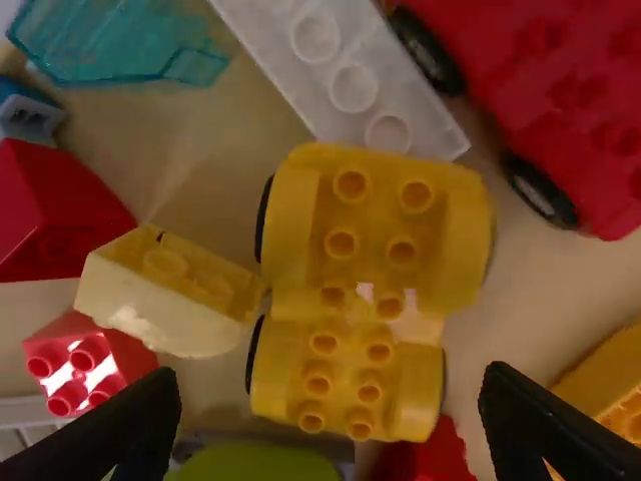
Need depth of the surface at column 54, row 37 from the camera. (Unit: inches) No need to be exact. Reply in plain English.
=> 4 inches, roughly.
The surface at column 37, row 411 is it farther from camera than the surface at column 389, row 321? True or false?
=> true
Could you estimate how far the surface at column 211, row 324 is from the camera? (Unit: inches) No need to be exact. Reply in plain English.
=> The surface at column 211, row 324 sits about 4 inches away.
